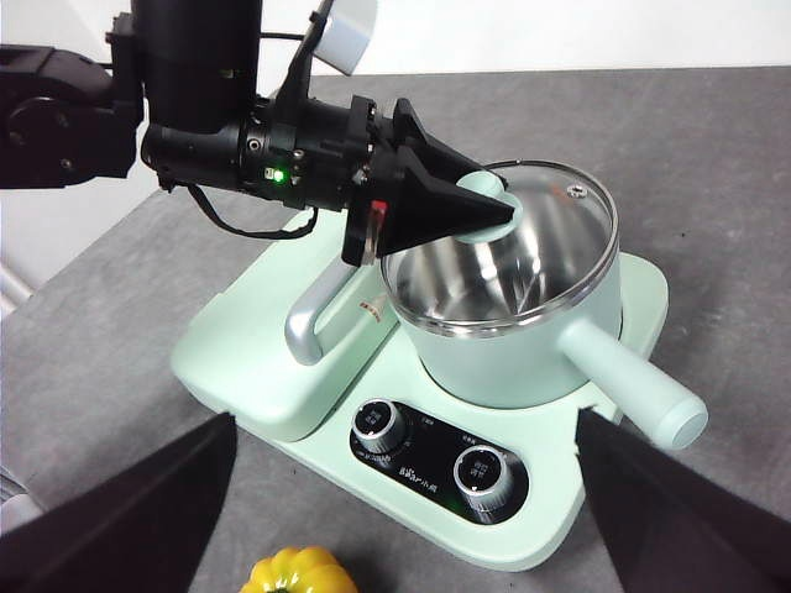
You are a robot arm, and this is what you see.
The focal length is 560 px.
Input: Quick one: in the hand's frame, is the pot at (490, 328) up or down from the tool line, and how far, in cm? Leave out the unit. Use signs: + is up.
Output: -6.1
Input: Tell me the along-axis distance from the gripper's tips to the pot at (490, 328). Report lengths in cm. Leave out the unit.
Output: 18.6
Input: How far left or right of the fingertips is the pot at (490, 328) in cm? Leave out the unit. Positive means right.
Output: 4.8
